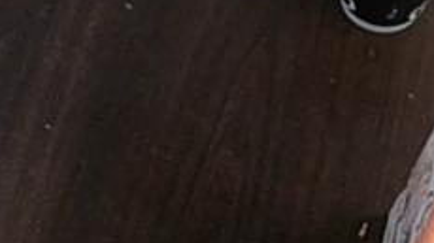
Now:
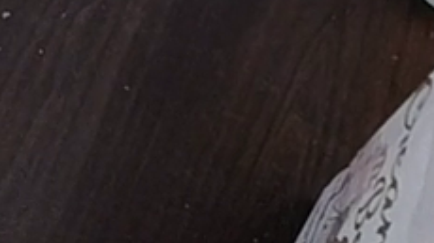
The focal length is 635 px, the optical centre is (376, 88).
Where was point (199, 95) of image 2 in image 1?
[123, 131]
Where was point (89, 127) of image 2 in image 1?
[11, 171]
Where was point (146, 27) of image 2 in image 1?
[66, 59]
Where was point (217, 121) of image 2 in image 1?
[145, 160]
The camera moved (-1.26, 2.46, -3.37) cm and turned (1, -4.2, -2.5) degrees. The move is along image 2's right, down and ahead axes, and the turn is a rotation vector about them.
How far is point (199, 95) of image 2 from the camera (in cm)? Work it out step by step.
In image 1: (123, 131)
Lens distortion: too large to triangulate
Estimated depth ~ 44.2 cm
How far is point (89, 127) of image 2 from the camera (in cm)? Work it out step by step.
In image 1: (11, 171)
Lens distortion: too large to triangulate
Estimated depth ~ 42.3 cm
